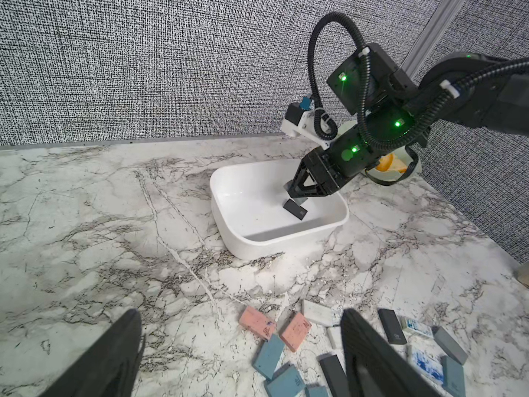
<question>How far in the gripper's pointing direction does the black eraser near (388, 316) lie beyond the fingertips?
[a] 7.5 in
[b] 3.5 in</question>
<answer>a</answer>
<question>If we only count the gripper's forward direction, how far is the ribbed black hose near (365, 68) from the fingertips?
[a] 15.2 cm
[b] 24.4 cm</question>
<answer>b</answer>
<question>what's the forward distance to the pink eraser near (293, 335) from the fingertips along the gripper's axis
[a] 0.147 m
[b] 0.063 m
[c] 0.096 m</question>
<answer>a</answer>
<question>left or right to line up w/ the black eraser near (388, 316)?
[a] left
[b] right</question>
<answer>b</answer>
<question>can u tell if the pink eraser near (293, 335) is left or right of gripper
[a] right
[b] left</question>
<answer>a</answer>
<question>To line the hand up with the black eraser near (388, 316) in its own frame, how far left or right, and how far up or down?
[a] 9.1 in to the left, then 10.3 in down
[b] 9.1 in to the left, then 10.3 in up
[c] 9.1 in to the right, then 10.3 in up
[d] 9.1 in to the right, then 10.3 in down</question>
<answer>d</answer>
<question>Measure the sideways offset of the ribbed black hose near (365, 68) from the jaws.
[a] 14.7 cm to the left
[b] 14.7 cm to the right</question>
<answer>b</answer>
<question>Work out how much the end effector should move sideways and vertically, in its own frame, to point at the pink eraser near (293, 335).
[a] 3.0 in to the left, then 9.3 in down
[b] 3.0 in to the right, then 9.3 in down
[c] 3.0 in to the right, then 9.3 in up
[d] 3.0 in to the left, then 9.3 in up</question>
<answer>b</answer>
